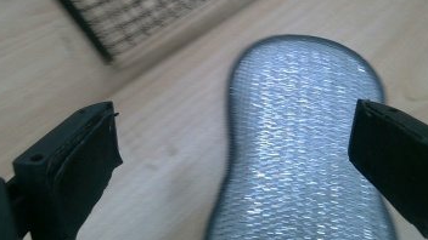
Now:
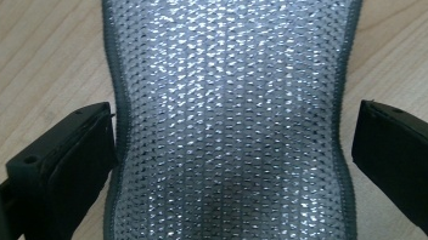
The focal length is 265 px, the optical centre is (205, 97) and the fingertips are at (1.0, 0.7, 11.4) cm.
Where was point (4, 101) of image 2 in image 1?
[145, 137]
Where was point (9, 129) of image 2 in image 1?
[143, 156]
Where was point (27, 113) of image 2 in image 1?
[159, 147]
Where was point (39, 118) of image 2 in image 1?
[166, 151]
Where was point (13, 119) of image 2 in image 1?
[148, 150]
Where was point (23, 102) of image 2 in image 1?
[158, 139]
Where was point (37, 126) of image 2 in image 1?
[163, 157]
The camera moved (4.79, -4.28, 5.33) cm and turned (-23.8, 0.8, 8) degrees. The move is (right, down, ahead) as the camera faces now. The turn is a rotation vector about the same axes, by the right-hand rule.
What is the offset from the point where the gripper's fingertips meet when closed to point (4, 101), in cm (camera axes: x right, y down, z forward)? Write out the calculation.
Match in image 1: (145, 137)
Lens distortion: small
Corrected for the turn = (145, 137) rotated by (23.8, -0.8, -8) degrees = (138, 34)
Disparity in x = 138 - 4 = 134 px
Pixels from centre = 138 - 205 = -67 px
Depth = (focal length * move right - pixels from centre * move ahead) / disparity = (265 * 4.79 - (-67) * 5.33) / 134 = (1269.35 - (-357.11)) / 134 = 1626.46 / 134 = 12.1 cm
Right of the camera = (x - centre x) * depth / focal length = (4 - 205) * 12.1 / 265 = -9.2 cm
Down from the camera = (y - centre y) * depth / focal length = (101 - 97) * 12.1 / 265 = 0.2 cm
From the fingertips = (right, down, depth) - fingertips = (-9.2, 0.2, 12.1) - (1.0, 0.7, 11.4) = (-10.2, -0.5, 0.7) cm
Would the fingertips close on that exact spot? no
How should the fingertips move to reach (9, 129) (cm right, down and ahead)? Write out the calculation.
Match in image 1: (143, 156)
Lens distortion: small
Corrected for the turn = (143, 156) rotated by (23.8, -0.8, -8) degrees = (141, 53)
Disparity in x = 141 - 9 = 132 px
Pixels from centre = 141 - 205 = -64 px
Depth = (focal length * move right - pixels from centre * move ahead) / disparity = (265 * 4.79 - (-64) * 5.33) / 132 = (1269.35 - (-341.12)) / 132 = 1610.47 / 132 = 12.2 cm
Right of the camera ~ -9.2 cm
Down from the camera ~ 1.5 cm
From the fingertips = (right, down, depth) - fingertips = (-9.2, 1.5, 12.2) - (1.0, 0.7, 11.4) = (-10.2, 0.8, 0.8) cm
Would the fingertips close on that exact spot? no
